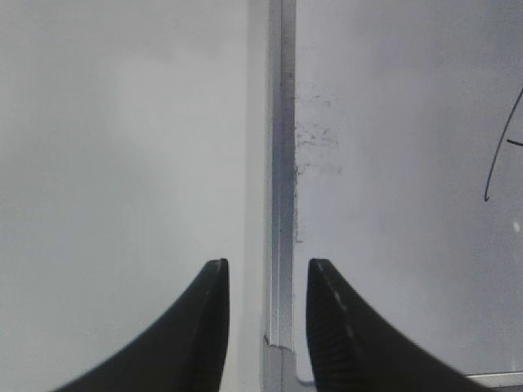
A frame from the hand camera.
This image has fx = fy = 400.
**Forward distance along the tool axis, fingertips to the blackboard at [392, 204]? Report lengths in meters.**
approx. 0.170 m

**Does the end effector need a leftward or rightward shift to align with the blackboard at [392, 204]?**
right

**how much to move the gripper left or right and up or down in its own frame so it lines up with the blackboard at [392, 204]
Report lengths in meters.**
right 0.091 m, down 0.044 m

